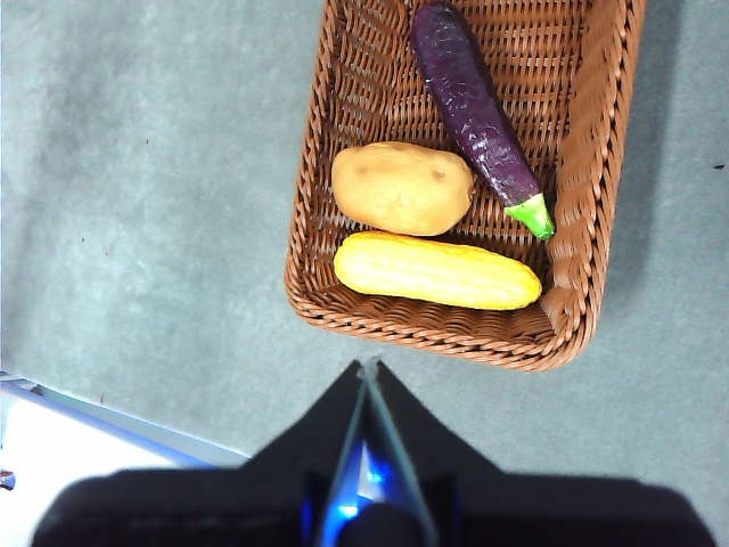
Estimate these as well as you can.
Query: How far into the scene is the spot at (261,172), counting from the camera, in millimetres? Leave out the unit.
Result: 435
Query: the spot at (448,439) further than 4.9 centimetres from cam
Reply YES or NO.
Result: YES
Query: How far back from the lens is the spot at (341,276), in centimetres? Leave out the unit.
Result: 33.0
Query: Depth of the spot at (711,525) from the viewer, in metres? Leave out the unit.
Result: 0.289
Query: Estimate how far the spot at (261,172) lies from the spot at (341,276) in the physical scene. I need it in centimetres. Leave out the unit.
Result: 15.6
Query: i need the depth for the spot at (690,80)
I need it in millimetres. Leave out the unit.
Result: 312
